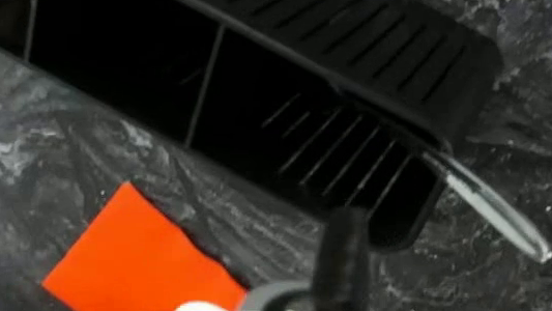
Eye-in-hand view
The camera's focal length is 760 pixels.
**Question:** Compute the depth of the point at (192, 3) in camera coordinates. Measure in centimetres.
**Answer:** Maybe 28.3 centimetres.

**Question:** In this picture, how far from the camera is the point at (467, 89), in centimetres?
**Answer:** Roughly 30.0 centimetres.

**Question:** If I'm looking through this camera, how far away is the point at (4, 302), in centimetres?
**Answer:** 62.2 centimetres from the camera.

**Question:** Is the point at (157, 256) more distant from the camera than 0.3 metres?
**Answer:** yes

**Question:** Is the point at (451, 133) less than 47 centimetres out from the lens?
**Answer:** yes

